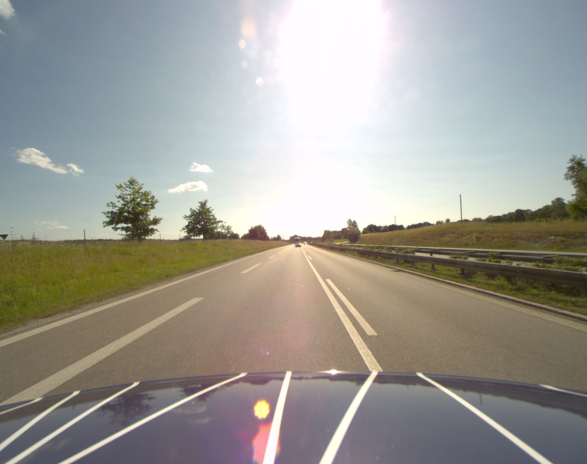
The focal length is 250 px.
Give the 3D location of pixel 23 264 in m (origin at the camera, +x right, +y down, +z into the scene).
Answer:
(-11.45, 1.37, 10.54)

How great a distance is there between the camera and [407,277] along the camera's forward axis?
422 inches

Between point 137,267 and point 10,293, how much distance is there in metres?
7.32

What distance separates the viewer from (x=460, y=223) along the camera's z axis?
47.3 m

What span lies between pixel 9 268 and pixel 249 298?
32.9 ft

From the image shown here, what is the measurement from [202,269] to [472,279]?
14631mm

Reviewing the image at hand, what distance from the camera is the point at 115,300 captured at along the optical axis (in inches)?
313

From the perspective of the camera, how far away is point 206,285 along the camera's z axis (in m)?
10.2

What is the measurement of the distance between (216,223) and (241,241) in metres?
10.2

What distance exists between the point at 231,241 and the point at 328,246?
2080 centimetres

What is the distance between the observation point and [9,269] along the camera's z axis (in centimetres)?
966

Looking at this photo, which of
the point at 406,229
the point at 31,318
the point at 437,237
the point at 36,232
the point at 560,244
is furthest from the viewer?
the point at 406,229

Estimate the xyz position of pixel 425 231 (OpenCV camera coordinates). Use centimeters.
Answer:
(2839, 5, 5508)

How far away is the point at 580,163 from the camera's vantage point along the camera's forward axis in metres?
36.2

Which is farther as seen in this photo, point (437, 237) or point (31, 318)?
point (437, 237)

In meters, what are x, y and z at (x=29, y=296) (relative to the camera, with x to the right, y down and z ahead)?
(-9.01, 2.19, 8.40)

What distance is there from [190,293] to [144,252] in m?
14.0

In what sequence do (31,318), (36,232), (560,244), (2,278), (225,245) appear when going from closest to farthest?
(31,318), (2,278), (36,232), (560,244), (225,245)

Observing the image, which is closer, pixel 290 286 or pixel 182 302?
pixel 182 302

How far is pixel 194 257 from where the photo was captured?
24.5 metres

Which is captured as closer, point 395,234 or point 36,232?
point 36,232

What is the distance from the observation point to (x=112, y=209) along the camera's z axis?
83.2ft

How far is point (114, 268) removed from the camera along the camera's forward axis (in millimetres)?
13740
